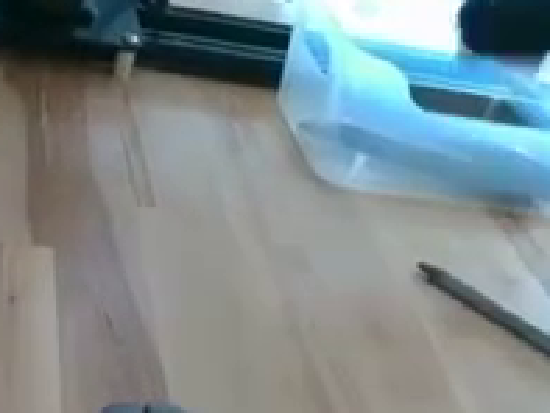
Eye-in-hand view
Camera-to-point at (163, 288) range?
415 millimetres
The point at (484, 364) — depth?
449 millimetres
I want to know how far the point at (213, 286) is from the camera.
431 millimetres
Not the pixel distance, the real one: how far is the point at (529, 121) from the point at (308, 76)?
199 millimetres
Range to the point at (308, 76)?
573 millimetres
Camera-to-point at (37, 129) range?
504 millimetres
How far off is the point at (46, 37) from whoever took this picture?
576 millimetres
